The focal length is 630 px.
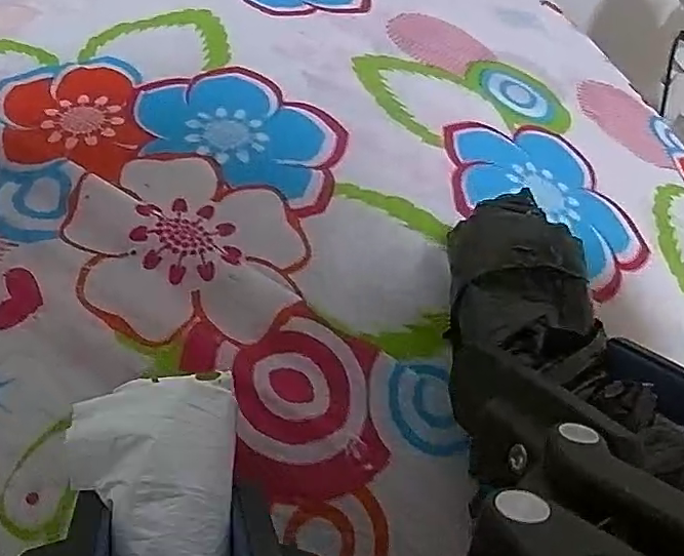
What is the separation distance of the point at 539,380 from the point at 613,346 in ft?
0.134

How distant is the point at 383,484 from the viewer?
13.5cm

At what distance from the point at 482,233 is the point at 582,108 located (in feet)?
0.490

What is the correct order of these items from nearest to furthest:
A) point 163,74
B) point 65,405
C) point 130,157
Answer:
point 65,405, point 130,157, point 163,74

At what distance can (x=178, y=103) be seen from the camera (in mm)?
205

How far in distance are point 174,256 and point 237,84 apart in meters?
0.087

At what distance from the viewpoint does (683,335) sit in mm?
191

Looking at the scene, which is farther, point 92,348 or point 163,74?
point 163,74

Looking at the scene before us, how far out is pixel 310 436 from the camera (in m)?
0.138

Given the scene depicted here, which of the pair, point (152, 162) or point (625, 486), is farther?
point (152, 162)

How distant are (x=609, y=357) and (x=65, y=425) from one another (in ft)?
0.417

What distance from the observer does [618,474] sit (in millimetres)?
78

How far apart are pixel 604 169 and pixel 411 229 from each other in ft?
0.349

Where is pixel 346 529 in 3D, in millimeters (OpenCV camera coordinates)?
(3, 53, 127)

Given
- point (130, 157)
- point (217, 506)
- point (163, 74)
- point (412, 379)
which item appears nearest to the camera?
point (217, 506)

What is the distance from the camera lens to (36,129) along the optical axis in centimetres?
18.4

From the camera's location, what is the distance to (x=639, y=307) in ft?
0.636

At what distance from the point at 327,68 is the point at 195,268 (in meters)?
0.116

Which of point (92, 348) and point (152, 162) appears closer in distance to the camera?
point (92, 348)

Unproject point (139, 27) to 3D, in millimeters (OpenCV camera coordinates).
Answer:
(-77, -105, 237)

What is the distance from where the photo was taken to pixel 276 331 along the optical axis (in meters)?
0.154

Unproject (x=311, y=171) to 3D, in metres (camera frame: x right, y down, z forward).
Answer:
(-0.009, -0.033, 0.195)

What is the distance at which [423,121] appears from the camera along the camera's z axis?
8.96 inches
